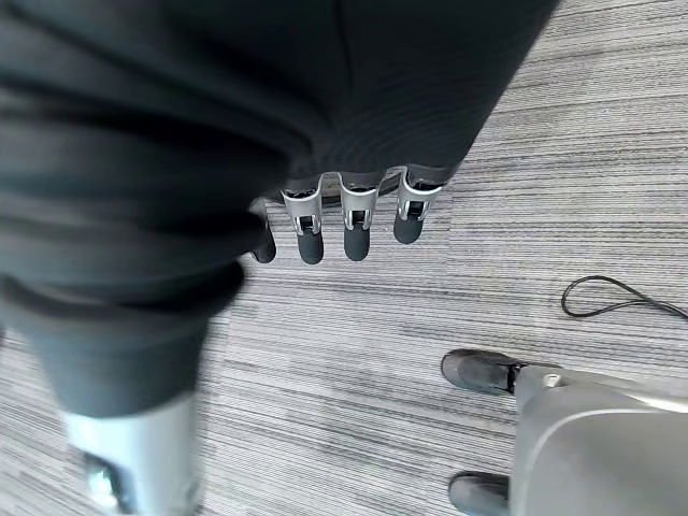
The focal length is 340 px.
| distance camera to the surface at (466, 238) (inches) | 23.5 |
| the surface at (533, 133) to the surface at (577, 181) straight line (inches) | 4.2 |
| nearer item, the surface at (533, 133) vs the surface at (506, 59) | surface at (506, 59) |
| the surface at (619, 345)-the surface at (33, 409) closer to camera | surface at (619, 345) |
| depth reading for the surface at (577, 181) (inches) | 21.4 |
